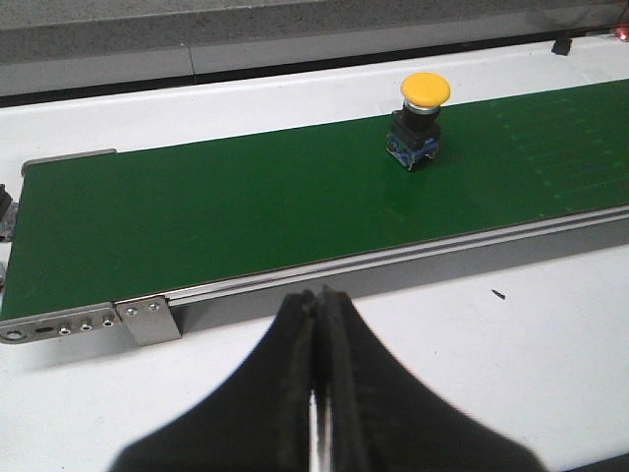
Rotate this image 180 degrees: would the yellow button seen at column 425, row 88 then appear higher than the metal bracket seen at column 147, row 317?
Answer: No
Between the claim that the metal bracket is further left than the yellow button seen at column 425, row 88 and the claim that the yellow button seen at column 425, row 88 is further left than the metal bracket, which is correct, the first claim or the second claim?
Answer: The first claim
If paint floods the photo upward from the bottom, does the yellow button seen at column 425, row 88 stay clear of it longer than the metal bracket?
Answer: Yes
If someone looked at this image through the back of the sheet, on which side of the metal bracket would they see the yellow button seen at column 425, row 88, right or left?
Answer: Left
